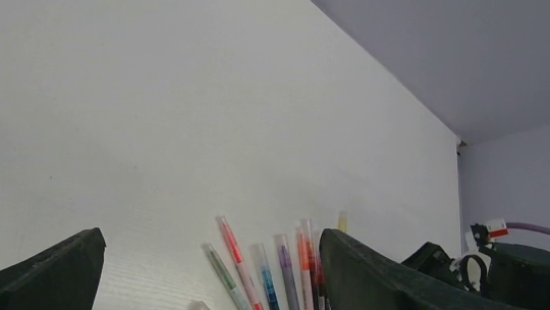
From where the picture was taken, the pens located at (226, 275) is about four hundred eight millimetres away.
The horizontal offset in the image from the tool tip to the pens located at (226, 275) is six millimetres to the right.
